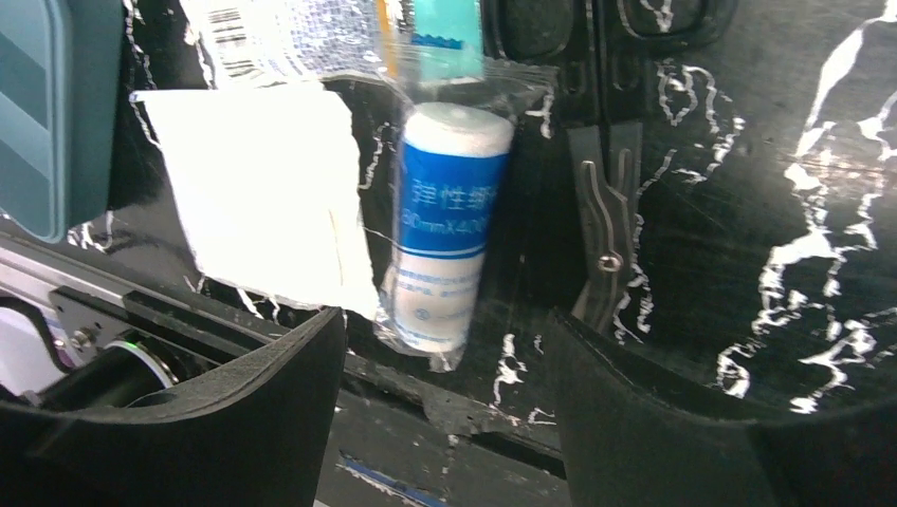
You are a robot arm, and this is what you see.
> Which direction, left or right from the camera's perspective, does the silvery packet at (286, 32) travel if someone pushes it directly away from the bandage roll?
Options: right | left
left
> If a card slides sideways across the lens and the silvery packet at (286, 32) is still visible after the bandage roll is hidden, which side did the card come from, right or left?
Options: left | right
right
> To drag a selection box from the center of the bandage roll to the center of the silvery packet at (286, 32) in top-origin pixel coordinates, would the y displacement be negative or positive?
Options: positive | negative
negative
